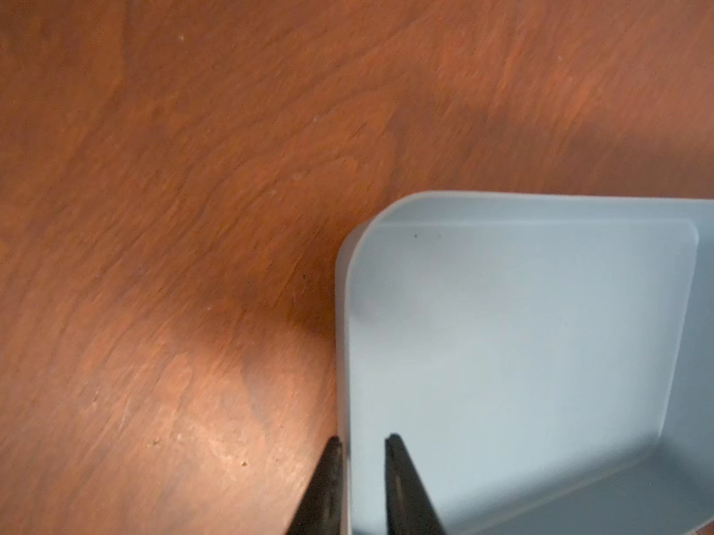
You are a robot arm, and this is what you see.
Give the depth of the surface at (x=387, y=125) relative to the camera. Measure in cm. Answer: It's about 12.6 centimeters away.
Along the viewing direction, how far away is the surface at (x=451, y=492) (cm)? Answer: That's 16.1 centimeters.
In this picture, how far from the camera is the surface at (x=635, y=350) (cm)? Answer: Around 19.3 centimeters.
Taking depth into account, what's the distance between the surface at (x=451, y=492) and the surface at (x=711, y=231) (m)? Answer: The distance is about 0.230 meters.
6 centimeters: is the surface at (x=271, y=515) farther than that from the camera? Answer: Yes
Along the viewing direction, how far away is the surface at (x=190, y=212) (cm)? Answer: About 11.1 centimeters from the camera.
